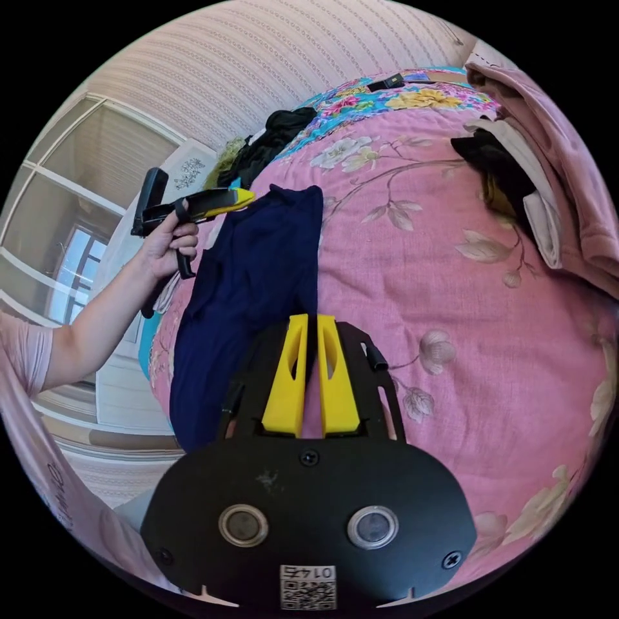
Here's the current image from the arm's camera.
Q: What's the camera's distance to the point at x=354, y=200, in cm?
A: It's 20.2 centimeters away.
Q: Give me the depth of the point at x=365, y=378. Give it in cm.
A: Its depth is about 7.5 centimeters.
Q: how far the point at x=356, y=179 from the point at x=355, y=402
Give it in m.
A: The distance is about 0.272 meters.
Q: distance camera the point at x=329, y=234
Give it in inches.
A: 8.4 inches.
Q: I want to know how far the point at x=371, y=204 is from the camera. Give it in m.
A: 0.186 meters or so.
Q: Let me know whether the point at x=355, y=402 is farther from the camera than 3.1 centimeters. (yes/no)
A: Yes
